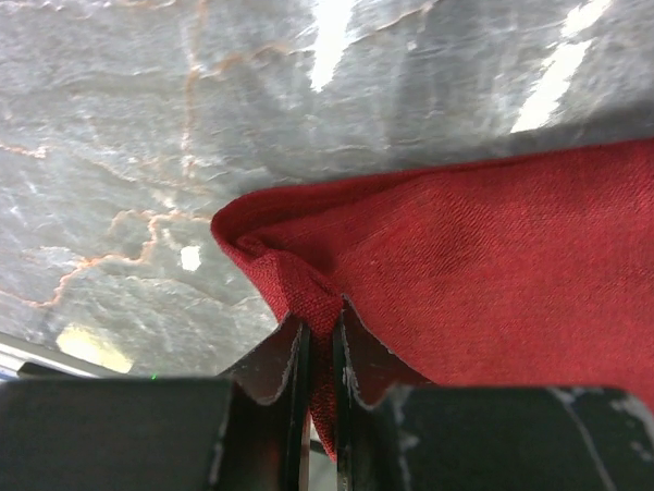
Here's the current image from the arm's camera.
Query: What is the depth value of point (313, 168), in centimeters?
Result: 14.7 centimeters.
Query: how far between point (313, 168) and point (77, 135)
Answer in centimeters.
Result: 9.5 centimeters.
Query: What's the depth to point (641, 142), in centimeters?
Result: 11.4 centimeters.
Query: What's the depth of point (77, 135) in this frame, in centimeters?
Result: 16.4 centimeters.
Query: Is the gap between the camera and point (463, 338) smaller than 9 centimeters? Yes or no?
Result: No.
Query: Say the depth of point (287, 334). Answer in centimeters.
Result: 10.4 centimeters.
